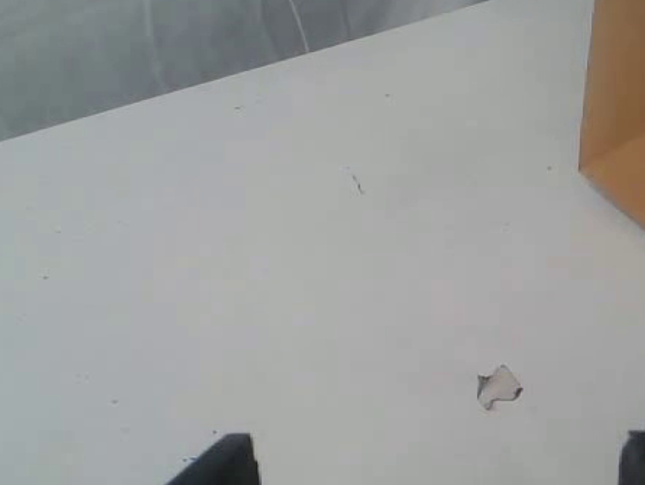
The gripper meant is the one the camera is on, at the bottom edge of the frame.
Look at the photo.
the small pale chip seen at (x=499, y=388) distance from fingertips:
0.21 m
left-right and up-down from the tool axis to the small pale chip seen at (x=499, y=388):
0.03 m to the right, 0.08 m down
